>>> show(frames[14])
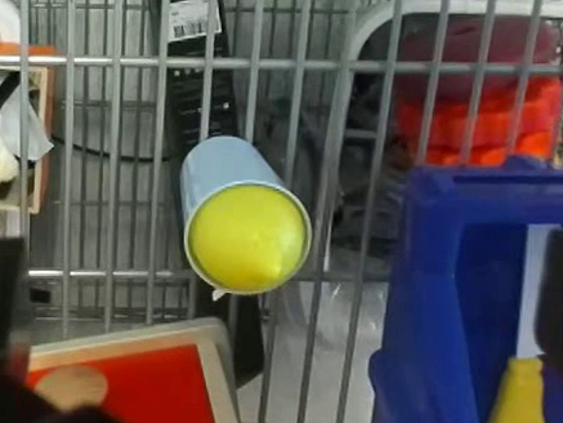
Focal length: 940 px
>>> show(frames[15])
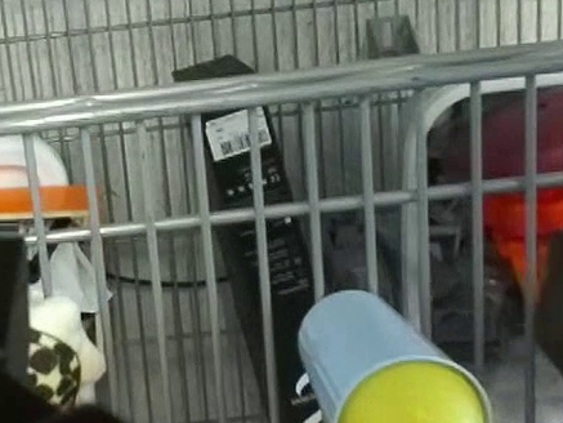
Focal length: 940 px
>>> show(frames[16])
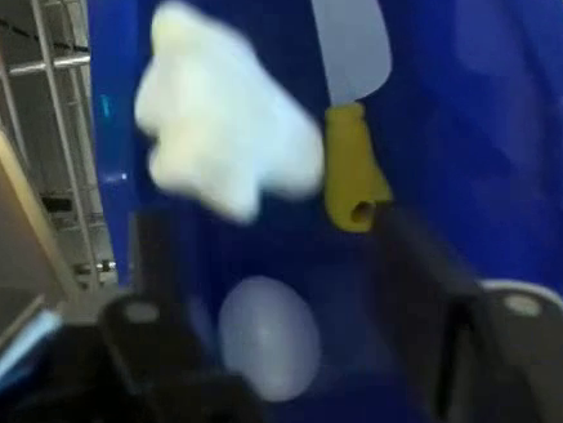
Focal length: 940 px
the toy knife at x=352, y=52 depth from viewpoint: 0.37 m
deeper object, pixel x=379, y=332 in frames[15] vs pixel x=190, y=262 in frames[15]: pixel x=190, y=262 in frames[15]
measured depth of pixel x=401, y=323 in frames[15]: 0.34 m
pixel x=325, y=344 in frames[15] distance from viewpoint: 0.34 m
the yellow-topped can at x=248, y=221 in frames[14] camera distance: 0.36 m
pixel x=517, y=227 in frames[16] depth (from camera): 0.33 m
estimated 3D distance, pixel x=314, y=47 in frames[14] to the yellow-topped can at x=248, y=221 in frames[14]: 0.67 m
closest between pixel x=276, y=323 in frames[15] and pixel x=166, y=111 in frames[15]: pixel x=166, y=111 in frames[15]
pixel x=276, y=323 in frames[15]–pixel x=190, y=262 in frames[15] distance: 0.20 m
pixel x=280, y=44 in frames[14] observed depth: 1.01 m
